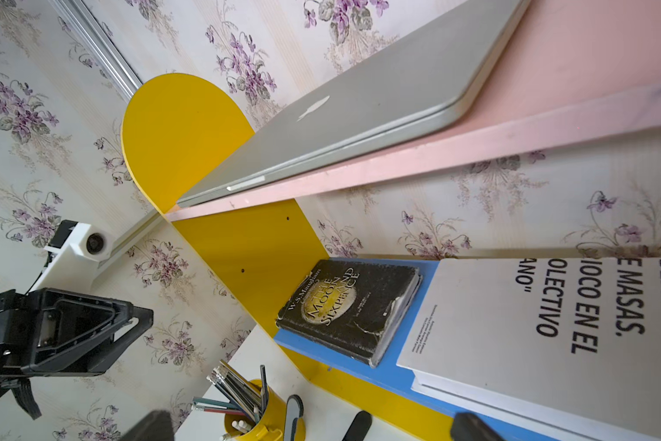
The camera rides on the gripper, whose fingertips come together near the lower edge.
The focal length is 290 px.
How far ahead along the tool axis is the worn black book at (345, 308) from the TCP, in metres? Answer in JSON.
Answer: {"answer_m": 0.313}
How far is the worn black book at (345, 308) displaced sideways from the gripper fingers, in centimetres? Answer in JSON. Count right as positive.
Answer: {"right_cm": 6.0}
